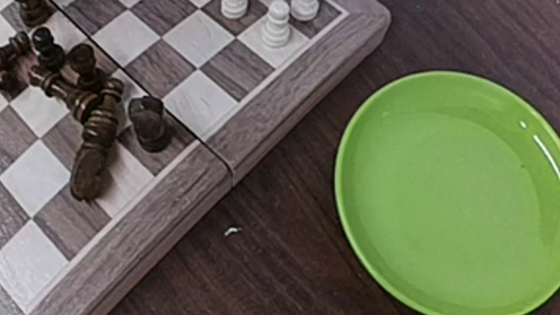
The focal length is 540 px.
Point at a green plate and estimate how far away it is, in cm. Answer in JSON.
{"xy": [460, 197], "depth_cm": 30.1}
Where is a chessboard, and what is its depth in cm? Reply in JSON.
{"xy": [40, 262], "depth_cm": 21.7}
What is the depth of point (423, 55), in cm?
34.5
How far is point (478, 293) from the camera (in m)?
0.274
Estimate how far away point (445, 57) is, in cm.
34.9
